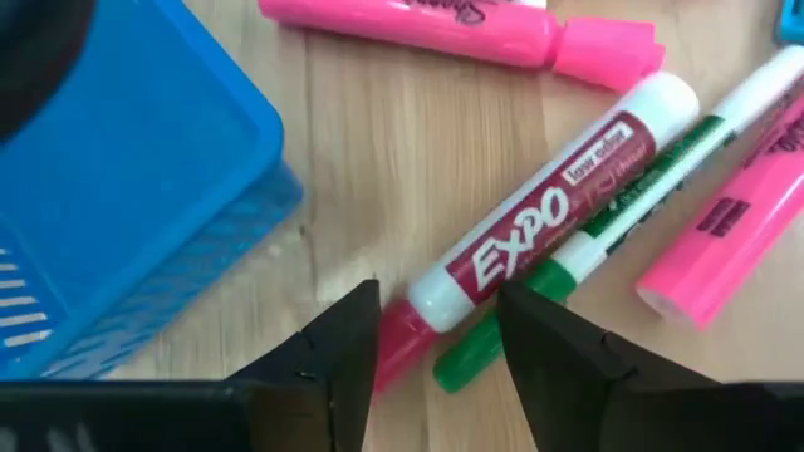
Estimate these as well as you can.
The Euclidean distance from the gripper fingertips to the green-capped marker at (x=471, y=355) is 17 mm.
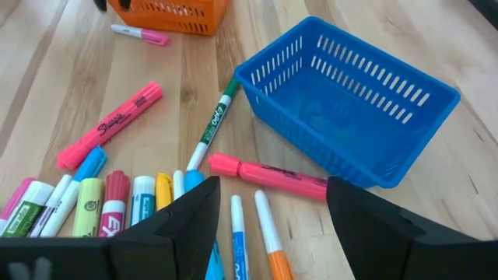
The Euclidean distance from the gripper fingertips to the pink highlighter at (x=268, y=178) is 108 mm.
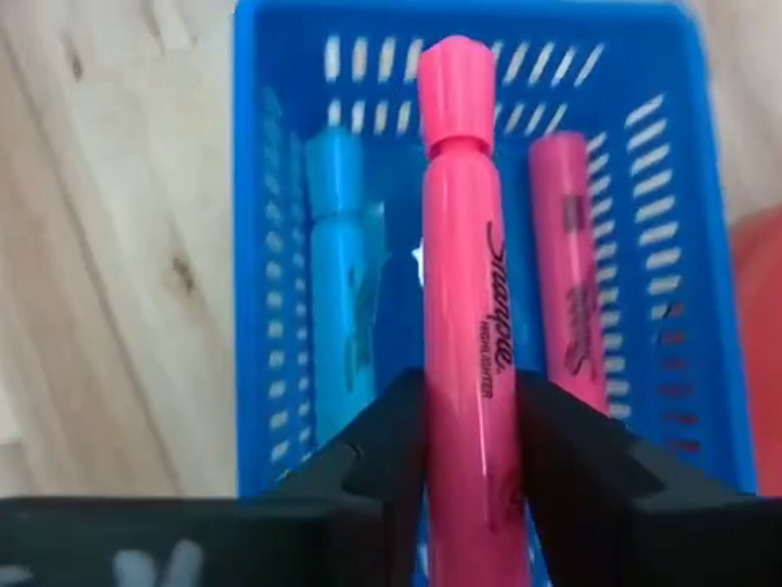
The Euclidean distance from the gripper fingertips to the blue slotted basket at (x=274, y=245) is 57 mm.
